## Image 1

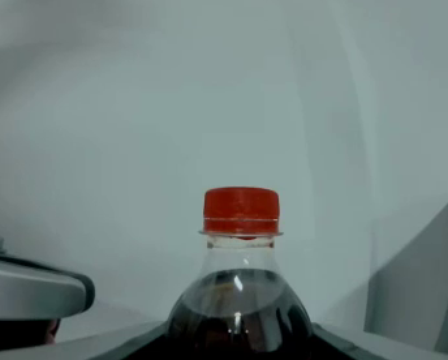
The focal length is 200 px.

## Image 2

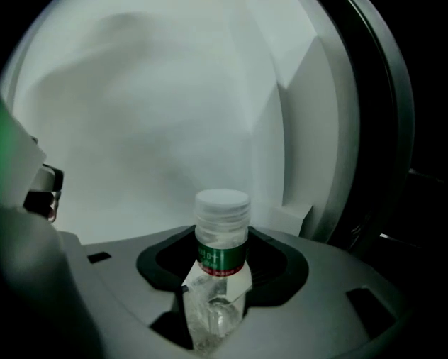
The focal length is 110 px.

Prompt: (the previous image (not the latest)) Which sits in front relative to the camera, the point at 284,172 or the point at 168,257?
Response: point at 168,257

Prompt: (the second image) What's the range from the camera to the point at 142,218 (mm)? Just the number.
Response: 271

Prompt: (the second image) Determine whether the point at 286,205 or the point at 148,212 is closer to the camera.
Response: point at 148,212

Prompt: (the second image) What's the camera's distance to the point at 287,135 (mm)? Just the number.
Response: 337

